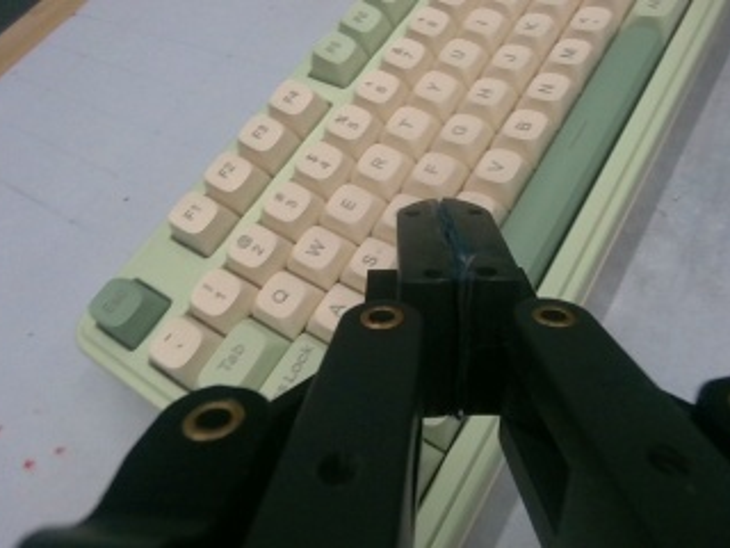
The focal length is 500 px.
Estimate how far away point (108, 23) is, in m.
0.318
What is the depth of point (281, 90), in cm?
18.8
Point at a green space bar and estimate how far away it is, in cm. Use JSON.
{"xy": [562, 179], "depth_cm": 15.6}
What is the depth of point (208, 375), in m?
0.144
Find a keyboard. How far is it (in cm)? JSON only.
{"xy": [496, 103], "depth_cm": 17.3}
